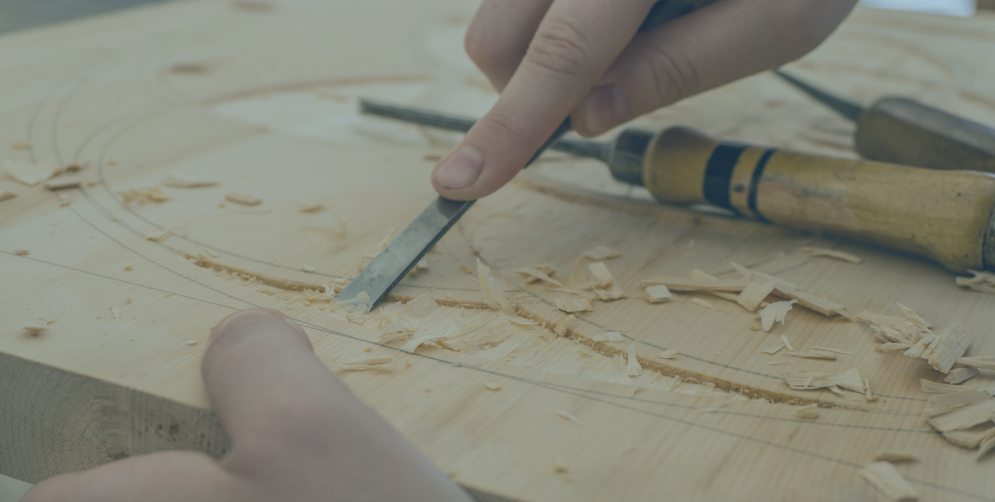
> How long does the wood shaving @ (696, 284) measure from end to end? No need to be exact.
26 mm
> The chisel blade @ (415, 244) is how far from the wood shaving @ (696, 284)? No need to be exact.
68 mm
